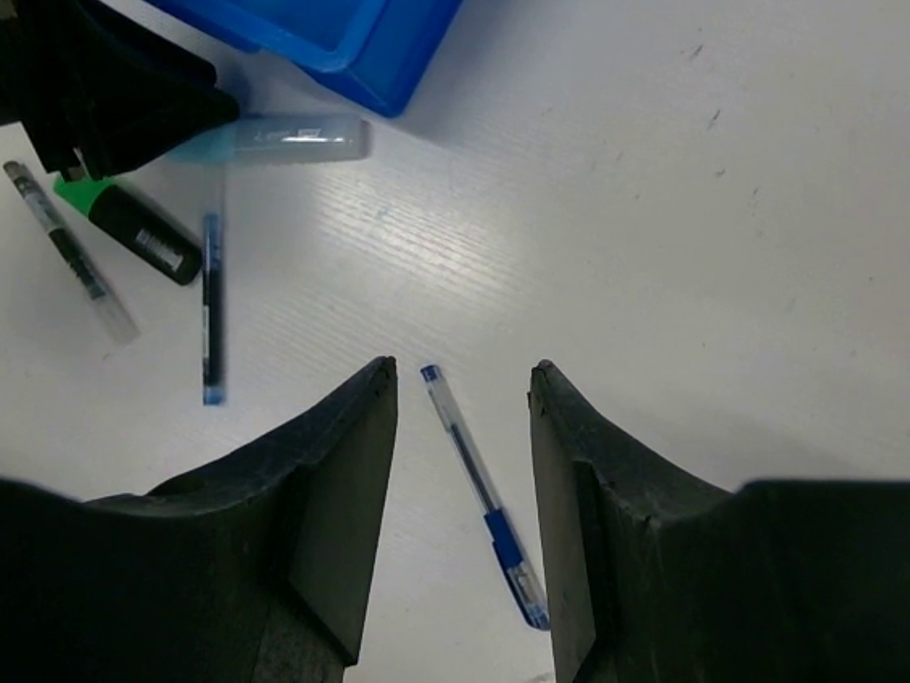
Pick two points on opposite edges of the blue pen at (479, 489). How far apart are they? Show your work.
Actual span ~ 15.2 cm
Edge pixels: (424, 368), (545, 631)
Span in the image = sqrt((545 - 424)**2 + (631 - 368)**2) = 289 px
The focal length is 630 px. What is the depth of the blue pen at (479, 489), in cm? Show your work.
Distance = focal length * actual span / span in the image = 630 * 15.2 / 289 = 33.1 cm
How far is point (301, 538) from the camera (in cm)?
7.5
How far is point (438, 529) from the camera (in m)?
0.34
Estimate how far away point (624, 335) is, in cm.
32.9
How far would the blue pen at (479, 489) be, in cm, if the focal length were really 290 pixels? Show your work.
Distance = focal length * actual span / span in the image = 290 * 15.2 / 289 = 15.3 cm
